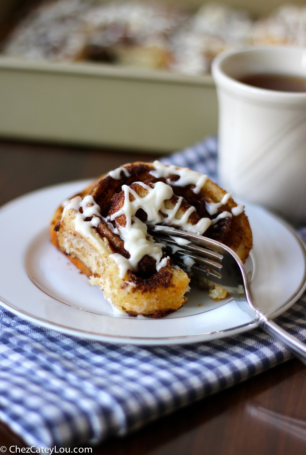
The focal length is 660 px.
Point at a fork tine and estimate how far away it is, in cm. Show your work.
Pixel: (187, 237)
Edges: (147, 226), (222, 247)
Size in pixels = √((222 − 147)² + (247 − 226)²) = 78 px
True size ≈ 3.8 cm
Distance from the camera = focal length × true size ÷ size in pixels = 660 × 3.8 ÷ 78 = 32.2 cm
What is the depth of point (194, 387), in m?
0.28
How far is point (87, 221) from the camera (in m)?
0.33
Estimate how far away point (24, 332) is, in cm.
31.5
